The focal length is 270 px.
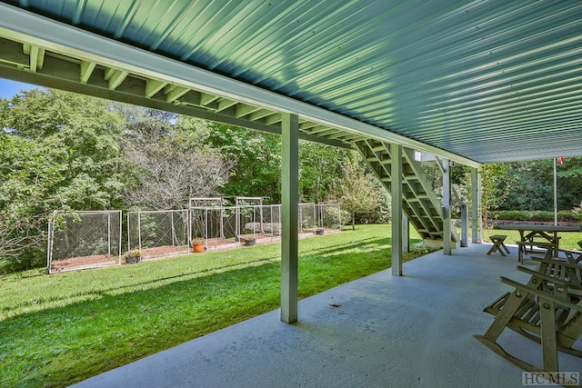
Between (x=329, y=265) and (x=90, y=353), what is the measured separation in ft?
14.5

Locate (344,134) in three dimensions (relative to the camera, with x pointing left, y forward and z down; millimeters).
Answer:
(-1093, 5551, -1214)

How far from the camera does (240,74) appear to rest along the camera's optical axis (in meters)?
2.39

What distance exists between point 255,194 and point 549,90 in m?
11.2

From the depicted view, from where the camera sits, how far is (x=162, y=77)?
2.10 m

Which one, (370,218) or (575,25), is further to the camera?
(370,218)

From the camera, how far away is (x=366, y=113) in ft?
11.4

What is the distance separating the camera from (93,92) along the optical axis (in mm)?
2705

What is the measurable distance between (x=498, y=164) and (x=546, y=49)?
34.3 ft

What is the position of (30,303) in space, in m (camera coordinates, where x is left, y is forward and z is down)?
(3.90, 4.04, 1.65)

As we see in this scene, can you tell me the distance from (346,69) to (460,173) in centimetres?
1464

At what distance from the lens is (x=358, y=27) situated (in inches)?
67.8

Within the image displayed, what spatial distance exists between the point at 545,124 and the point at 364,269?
3772 millimetres

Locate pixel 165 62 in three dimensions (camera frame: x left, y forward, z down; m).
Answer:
(0.93, 2.02, -0.99)

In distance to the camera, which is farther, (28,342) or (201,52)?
(28,342)

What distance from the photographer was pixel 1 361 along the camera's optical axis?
2506 mm

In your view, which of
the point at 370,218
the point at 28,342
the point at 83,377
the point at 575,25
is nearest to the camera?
the point at 575,25

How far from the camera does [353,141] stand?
605 cm

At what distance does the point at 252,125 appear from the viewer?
411 cm

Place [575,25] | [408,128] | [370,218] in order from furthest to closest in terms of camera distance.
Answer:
[370,218] → [408,128] → [575,25]

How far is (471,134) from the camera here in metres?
4.62

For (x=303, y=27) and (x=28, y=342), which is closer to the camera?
(x=303, y=27)

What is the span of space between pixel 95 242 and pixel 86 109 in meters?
4.48
